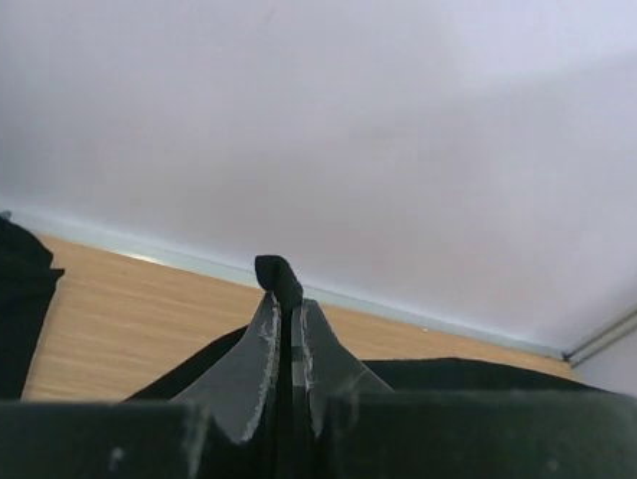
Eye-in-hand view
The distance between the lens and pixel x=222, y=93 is 25 in.
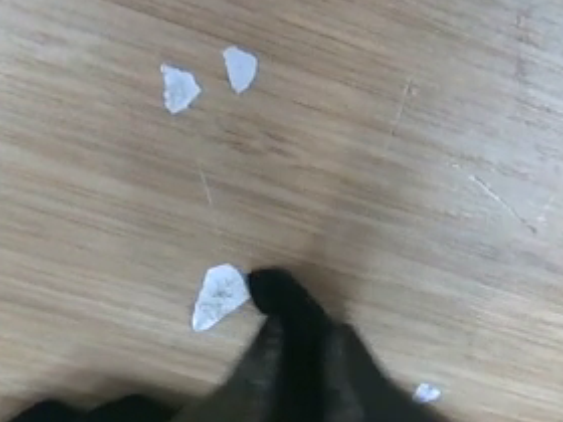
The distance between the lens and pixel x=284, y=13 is 5 in.
